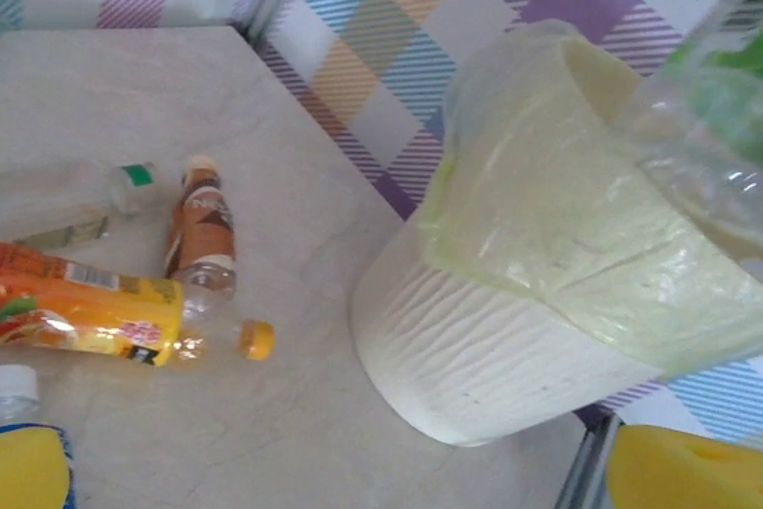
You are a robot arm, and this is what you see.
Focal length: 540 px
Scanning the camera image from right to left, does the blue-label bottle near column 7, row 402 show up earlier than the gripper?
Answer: No
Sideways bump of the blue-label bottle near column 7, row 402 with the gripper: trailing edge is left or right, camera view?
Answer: Right
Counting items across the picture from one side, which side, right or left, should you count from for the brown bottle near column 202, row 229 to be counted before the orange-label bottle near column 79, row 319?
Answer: Right
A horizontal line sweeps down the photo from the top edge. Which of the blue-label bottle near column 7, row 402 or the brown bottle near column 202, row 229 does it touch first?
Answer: The brown bottle
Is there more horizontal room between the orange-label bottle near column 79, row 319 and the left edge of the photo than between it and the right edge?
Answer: No
